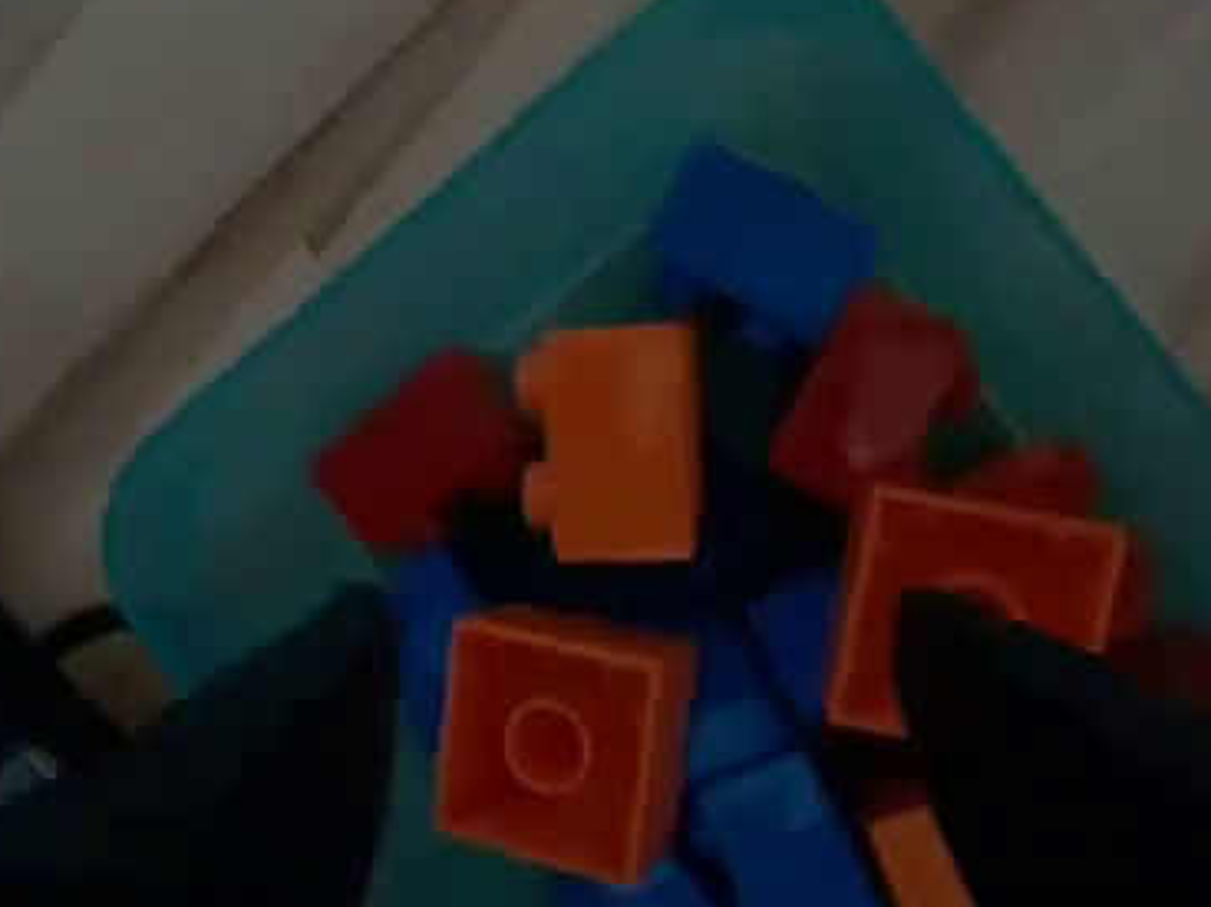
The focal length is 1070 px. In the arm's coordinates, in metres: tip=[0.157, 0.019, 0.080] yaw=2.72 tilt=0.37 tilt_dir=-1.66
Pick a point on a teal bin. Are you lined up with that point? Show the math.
Teal bin: pixel (767, 64)
Where the gripper would land: (677, 580)
Gap right in the image ≈ 0.013 m
Gap up in the image ≈ 0.075 m
Image right, in the arm's axes = (cos(yaw), sin(yaw)) = (cos(2.72), sin(2.72)) = (-0.912, 0.409)
Image up, in the arm's axes = (-sin(yaw), cos(yaw)) = (-0.409, -0.912)
Move = gap right × image right + gap up × image up = 0.013 × (-0.912, 0.409) + 0.075 × (-0.409, -0.912) = (-0.043, -0.063) m
Goal = tip + move = (0.157, 0.019) + (-0.043, -0.063) = (0.114, -0.044) m
Length of the move = √((-0.043)² + (-0.063)²) = 0.076 m
Lined up (within 0.02 m)? 0.076 ≥ 0.02, so no
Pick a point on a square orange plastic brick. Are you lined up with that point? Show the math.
Square orange plastic brick: pixel (569, 684)
Where the gripper would land: (677, 580)
Gap right in the image ≈ -0.016 m
Gap up in the image ≈ -0.014 m
Image right, in the arm's axes = (cos(yaw), sin(yaw)) = (cos(2.72), sin(2.72)) = (-0.912, 0.409)
Image up, in the arm's axes = (-sin(yaw), cos(yaw)) = (-0.409, -0.912)
Move = gap right × image right + gap up × image up = -0.016 × (-0.912, 0.409) + (-0.014) × (-0.409, -0.912) = (0.020, 0.006) m
Goal = tip + move = (0.157, 0.019) + (0.020, 0.006) = (0.177, 0.025) m
Length of the move = √(0.020² + 0.006²) = 0.021 m
Lined up (within 0.02 m)? 0.021 ≥ 0.02, so no
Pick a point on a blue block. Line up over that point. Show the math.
Blue block: pixel (750, 235)
Where the gripper would land: (677, 580)
Gap right in the image ≈ 0.010 m
Gap up in the image ≈ 0.053 m
Image right, in the arm's axes = (cos(yaw), sin(yaw)) = (cos(2.72), sin(2.72)) = (-0.912, 0.409)
Image up, in the arm's axes = (-sin(yaw), cos(yaw)) = (-0.409, -0.912)
Move = gap right × image right + gap up × image up = 0.010 × (-0.912, 0.409) + 0.053 × (-0.409, -0.912) = (-0.031, -0.044) m
Goal = tip + move = (0.157, 0.019) + (-0.031, -0.044) = (0.126, -0.025) m
Length of the move = √((-0.031)² + (-0.044)²) = 0.054 m
Lined up to begin with (within 0.02 m)? 0.054 ≥ 0.02, so no
